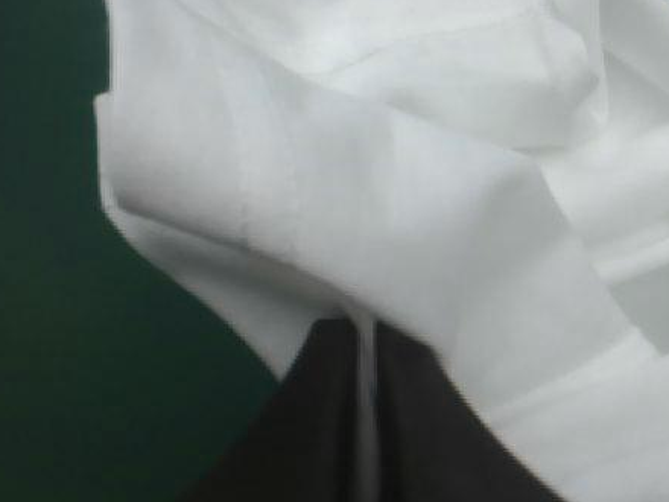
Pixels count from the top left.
pixel 403,455 vs pixel 82,212 nearer	Pixel 403,455
estimated depth of pixel 370,455	10.5 centimetres
pixel 53,501 observed depth	28.8 centimetres
pixel 140,381 minus pixel 239,481 depth	21.1 centimetres
pixel 19,152 camera distance	30.9 centimetres
